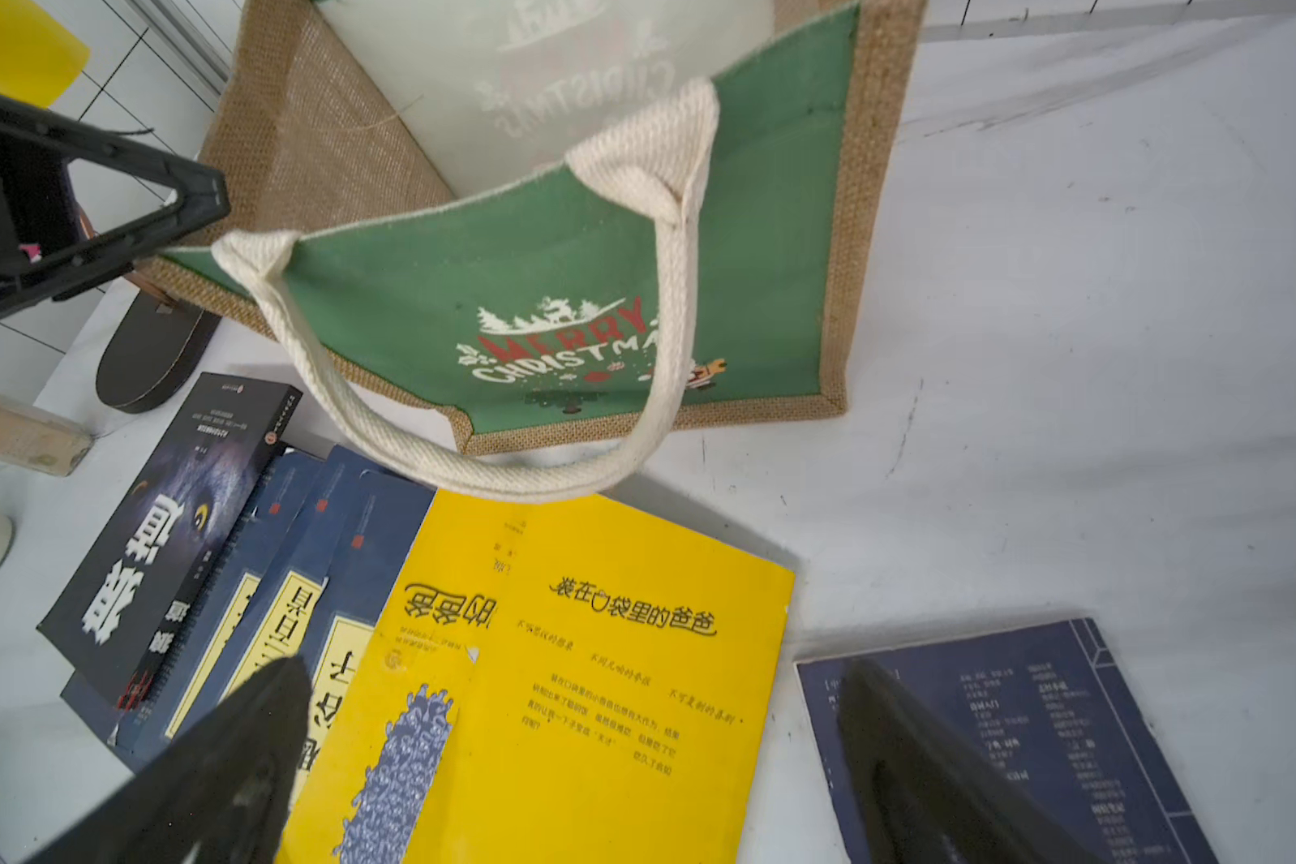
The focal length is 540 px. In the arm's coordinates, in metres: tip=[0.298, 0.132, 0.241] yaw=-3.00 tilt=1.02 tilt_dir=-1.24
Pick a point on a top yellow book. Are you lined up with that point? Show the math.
Top yellow book: pixel (552, 720)
Spot straight below the gripper: (696, 707)
Offset right in the image ≈ -0.069 m
Offset up in the image ≈ -0.005 m
Image right, in the arm's axes = (cos(yaw), sin(yaw)) = (cos(-3.00), sin(-3.00)) = (-0.990, -0.141)
Image up, in the arm's axes = (-sin(yaw), cos(yaw)) = (0.141, -0.990)
Move = offset right × image right + offset up × image up = -0.069 × (-0.990, -0.141) + (-0.005) × (0.141, -0.990) = (0.068, 0.015) m
New position = tip + move = (0.298, 0.132) + (0.068, 0.015) = (0.366, 0.147) m
Length of the move = √(0.068² + 0.015²) = 0.070 m
Lined up (within 0.02 m)? 0.070 ≥ 0.02, so no
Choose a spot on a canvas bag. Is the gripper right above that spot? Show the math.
Canvas bag: pixel (498, 307)
Spot straight below the gripper: (696, 707)
Offset right in the image ≈ -0.049 m
Offset up in the image ≈ 0.125 m
Image right, in the arm's axes = (cos(yaw), sin(yaw)) = (cos(-3.00), sin(-3.00)) = (-0.990, -0.141)
Image up, in the arm's axes = (-sin(yaw), cos(yaw)) = (0.141, -0.990)
Move = offset right × image right + offset up × image up = -0.049 × (-0.990, -0.141) + 0.125 × (0.141, -0.990) = (0.066, -0.117) m
New position = tip + move = (0.298, 0.132) + (0.066, -0.117) = (0.364, 0.015) m
Length of the move = √(0.066² + (-0.117)²) = 0.134 m
Lined up (within 0.02 m)? 0.134 ≥ 0.02, so no
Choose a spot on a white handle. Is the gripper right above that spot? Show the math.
White handle: pixel (638, 165)
Spot straight below the gripper: (696, 707)
Offset right in the image ≈ 0.019 m, ignoring height (the point only appears left of the landing spot because of the viewpoint)
Offset up in the image ≈ 0.109 m
Image right, in the arm's axes = (cos(yaw), sin(yaw)) = (cos(-3.00), sin(-3.00)) = (-0.990, -0.141)
Image up, in the arm's axes = (-sin(yaw), cos(yaw)) = (0.141, -0.990)
Move = offset right × image right + offset up × image up = 0.019 × (-0.990, -0.141) + 0.109 × (0.141, -0.990) = (-0.003, -0.111) m
New position = tip + move = (0.298, 0.132) + (-0.003, -0.111) = (0.295, 0.021) m
Length of the move = √((-0.003)² + (-0.111)²) = 0.111 m
Lined up (within 0.02 m)? 0.111 ≥ 0.02, so no
